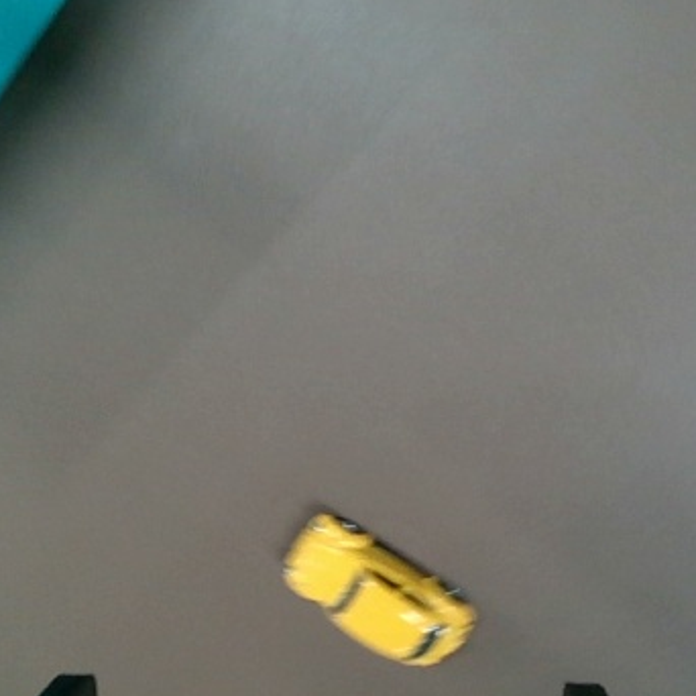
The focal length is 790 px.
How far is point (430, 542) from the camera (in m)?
0.446
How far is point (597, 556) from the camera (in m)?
0.433
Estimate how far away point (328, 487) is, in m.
0.447
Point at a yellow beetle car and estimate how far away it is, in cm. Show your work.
Position in the image: (399, 611)
Endpoints: (294, 542), (457, 649)
Size in pixels = √((457 − 294)² + (649 − 542)²) = 195 px
Actual size ≈ 11.0 cm
Distance = focal length × actual size ÷ size in pixels = 790 × 11.0 ÷ 195 = 44.6 cm
